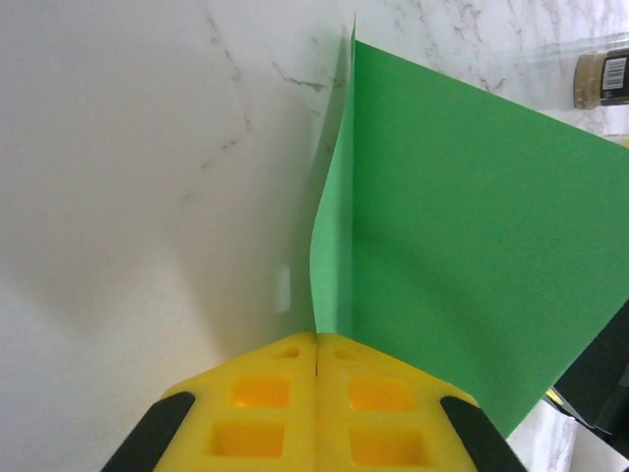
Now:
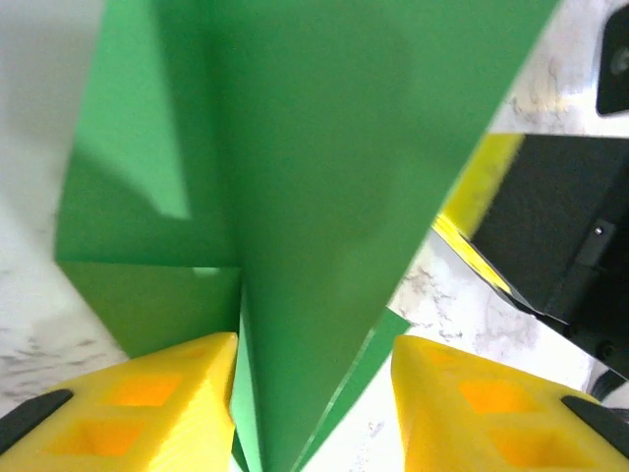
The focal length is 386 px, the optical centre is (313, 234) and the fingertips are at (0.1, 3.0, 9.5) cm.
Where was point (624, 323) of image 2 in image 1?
out of view
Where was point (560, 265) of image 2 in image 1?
[608, 388]
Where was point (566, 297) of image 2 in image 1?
[610, 413]
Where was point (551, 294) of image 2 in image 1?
[600, 411]
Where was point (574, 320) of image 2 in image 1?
[615, 431]
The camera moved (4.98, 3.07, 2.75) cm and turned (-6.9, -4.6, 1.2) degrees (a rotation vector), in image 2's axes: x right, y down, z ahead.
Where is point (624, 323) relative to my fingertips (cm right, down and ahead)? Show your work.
Same point in image 1: out of view, so can't triangulate
Estimated depth ≈ 11.3 cm
Right of the camera = (x - centre x) × depth / focal length = (624 - 313) × 11.3 / 386 = 9.1 cm
Down from the camera = (y - centre y) × depth / focal length = (323 - 234) × 11.3 / 386 = 2.6 cm
Offset = (right, down, depth) - fingertips = (9.1, 2.6, 11.3) - (0.1, 3.0, 9.5) = (9.0, -0.4, 1.8) cm
Between the fingers? no
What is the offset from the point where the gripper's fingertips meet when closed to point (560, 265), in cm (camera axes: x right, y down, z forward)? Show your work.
Same point in image 1: (608, 388)
Lens distortion: small
With the camera's turn undone = (608, 388) rotated by (6.9, 4.6, -1.2) degrees = (650, 338)
Parallax in x = 650 - 560 = 90 px
Pixels from centre = 650 - 313 = 337 px
Depth = (focal length × move right - pixels from centre × move ahead) / parallax = (386 × 4.98 - 337 × 2.75) / 90 = (1922.28 - 926.75) / 90 = 995.53 / 90 = 11.1 cm
Right of the camera = (x - centre x) × depth / focal length = (560 - 313) × 11.1 / 386 = 7.1 cm
Down from the camera = (y - centre y) × depth / focal length = (265 - 234) × 11.1 / 386 = 0.9 cm
Offset = (right, down, depth) - fingertips = (7.1, 0.9, 11.1) - (0.1, 3.0, 9.5) = (7.0, -2.1, 1.6) cm
Between the fingers? no
